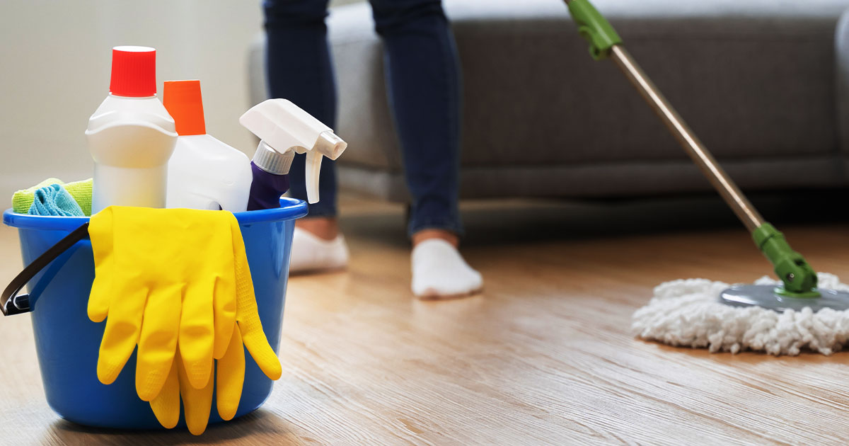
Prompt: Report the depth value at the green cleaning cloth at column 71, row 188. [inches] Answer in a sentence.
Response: The estimated depth of the green cleaning cloth at column 71, row 188 from the camera is 54.0 inches.

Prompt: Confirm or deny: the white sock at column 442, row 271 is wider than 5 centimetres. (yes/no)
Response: Yes.

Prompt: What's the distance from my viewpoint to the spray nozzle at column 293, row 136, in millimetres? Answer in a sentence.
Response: The spray nozzle at column 293, row 136 is at a depth of 1323 millimetres.

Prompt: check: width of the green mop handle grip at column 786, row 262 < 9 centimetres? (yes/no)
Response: Yes.

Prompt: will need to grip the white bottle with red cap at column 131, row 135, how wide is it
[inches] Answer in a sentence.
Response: The white bottle with red cap at column 131, row 135 has a width of 3.3 inches.

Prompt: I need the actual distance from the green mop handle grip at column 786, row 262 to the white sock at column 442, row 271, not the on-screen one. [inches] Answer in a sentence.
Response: The white sock at column 442, row 271 lies at a distance from the green mop handle grip at column 786, row 262 of about 22.2 inches.

